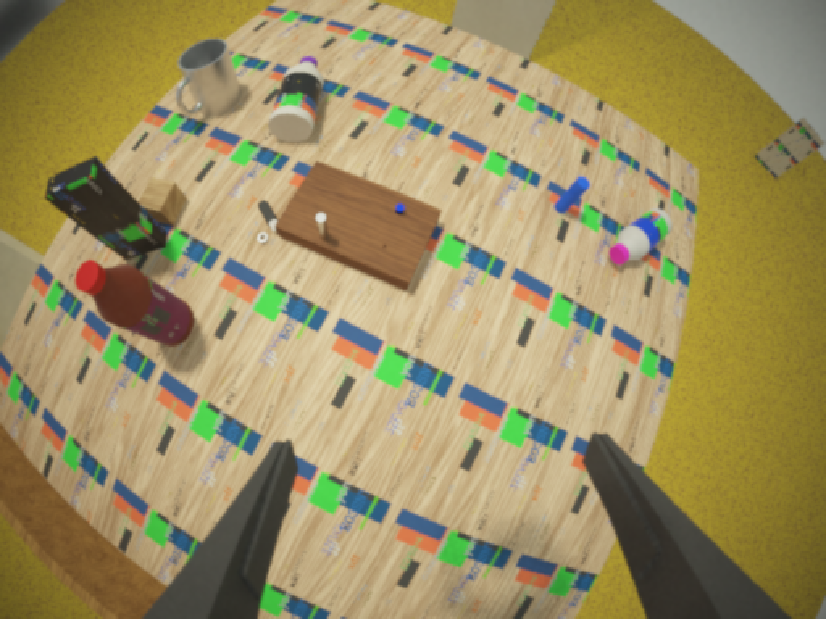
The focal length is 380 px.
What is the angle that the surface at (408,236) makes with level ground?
0 degrees
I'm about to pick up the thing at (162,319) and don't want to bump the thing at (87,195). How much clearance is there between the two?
80 mm
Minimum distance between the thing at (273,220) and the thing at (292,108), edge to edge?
110 mm
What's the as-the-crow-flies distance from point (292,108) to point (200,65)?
223 mm
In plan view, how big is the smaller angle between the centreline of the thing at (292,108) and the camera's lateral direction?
88 degrees
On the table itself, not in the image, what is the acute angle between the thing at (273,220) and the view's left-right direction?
56 degrees
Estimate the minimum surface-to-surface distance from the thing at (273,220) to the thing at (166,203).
122 mm
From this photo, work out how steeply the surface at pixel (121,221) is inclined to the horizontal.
90 degrees
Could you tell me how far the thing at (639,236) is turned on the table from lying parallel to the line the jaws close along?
33 degrees
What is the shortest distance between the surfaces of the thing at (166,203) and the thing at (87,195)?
10 mm
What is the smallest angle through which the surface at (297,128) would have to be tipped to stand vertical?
0 degrees
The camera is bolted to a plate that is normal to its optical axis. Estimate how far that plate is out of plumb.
74 degrees
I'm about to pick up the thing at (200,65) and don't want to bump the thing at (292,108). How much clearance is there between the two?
81 mm
